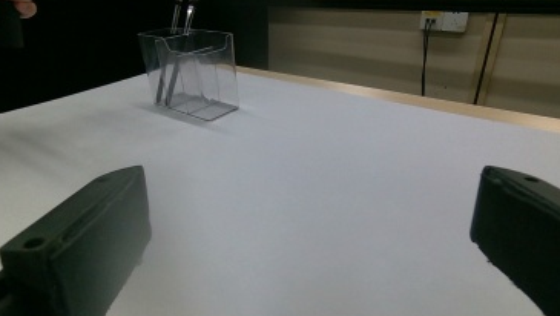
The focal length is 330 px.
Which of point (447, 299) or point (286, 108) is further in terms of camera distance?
point (286, 108)

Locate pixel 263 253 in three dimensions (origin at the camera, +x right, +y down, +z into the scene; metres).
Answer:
(-0.011, 0.065, 0.228)

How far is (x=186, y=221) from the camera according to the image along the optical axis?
26.1 centimetres

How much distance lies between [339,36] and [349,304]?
1.586 m

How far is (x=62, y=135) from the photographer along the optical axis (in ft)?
1.343

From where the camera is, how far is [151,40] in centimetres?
42.7

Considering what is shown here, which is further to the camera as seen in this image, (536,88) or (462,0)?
(536,88)

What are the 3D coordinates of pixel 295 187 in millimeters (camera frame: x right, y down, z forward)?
(14, 26, 294)

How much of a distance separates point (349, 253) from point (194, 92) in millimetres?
286

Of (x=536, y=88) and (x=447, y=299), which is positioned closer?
(x=447, y=299)

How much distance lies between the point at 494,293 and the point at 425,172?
13.1 centimetres

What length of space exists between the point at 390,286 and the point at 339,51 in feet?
5.168

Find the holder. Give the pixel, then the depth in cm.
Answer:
[194,74], 40.1 cm

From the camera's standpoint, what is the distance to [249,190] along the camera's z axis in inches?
11.51

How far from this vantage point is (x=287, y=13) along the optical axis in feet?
5.595

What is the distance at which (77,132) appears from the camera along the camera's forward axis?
41.6cm

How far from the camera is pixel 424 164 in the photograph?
31.5 cm

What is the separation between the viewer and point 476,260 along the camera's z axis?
21.3 cm
